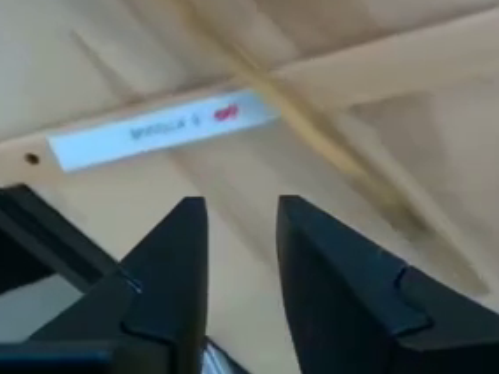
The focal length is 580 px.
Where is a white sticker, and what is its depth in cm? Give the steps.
Location: (229, 113)
Opposite edges: (55, 155), (263, 105)
Size in the image = √((263 − 55)² + (155 − 105)²) = 214 px
Real size ≈ 6.7 cm
Distance from the camera = focal length × real size ÷ size in the image = 580 × 6.7 ÷ 214 = 18.2 cm
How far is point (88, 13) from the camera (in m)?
0.163
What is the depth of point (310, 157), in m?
0.176
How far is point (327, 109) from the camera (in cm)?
16.9
